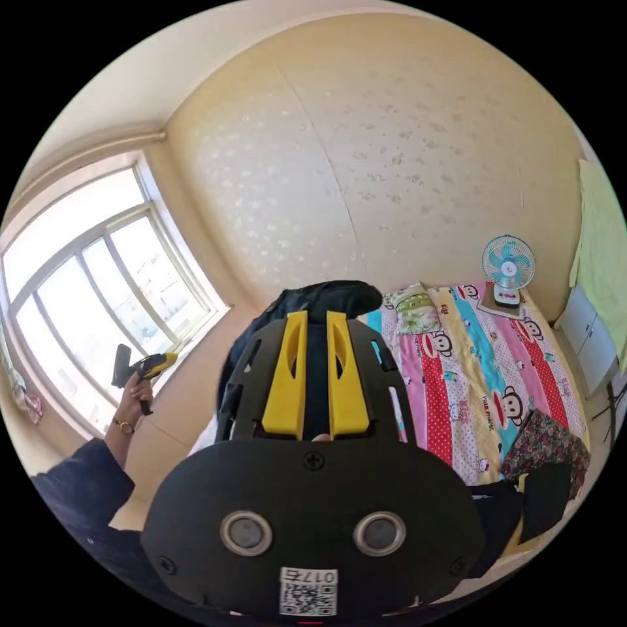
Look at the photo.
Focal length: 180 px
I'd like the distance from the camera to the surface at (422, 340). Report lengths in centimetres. 89.4 cm
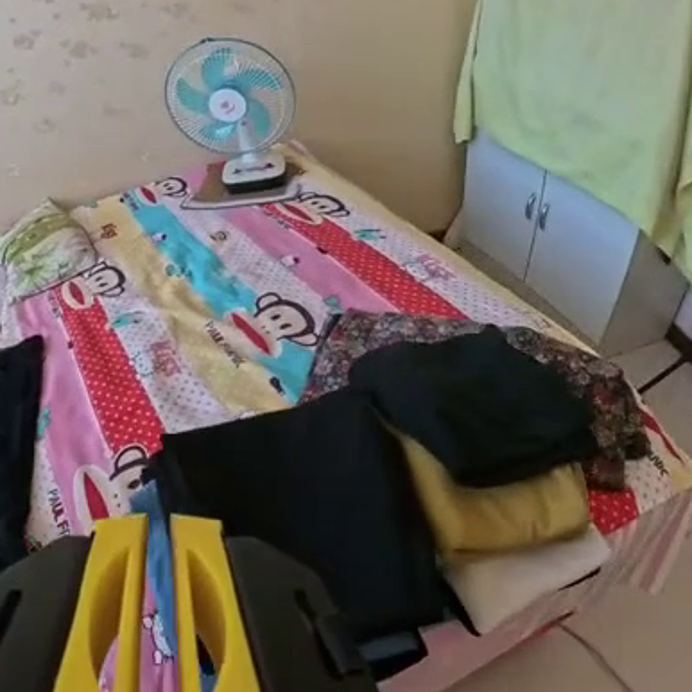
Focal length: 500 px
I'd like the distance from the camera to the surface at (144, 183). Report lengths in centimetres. 155.1 cm
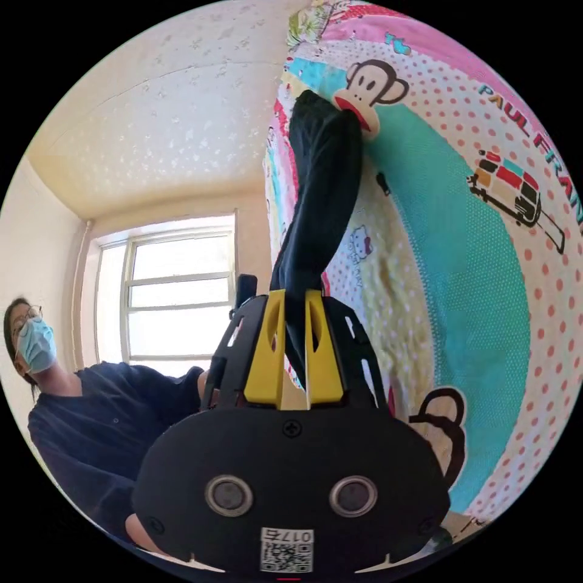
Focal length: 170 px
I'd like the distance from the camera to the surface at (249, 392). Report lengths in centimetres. 6.1 cm
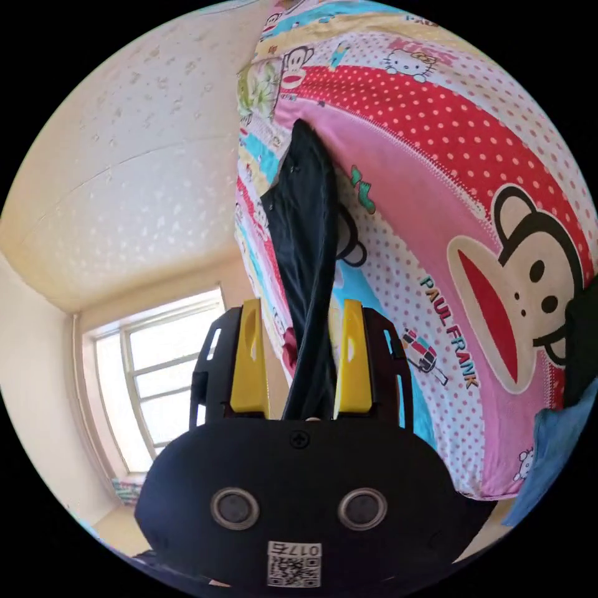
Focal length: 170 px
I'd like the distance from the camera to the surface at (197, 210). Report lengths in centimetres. 103.7 cm
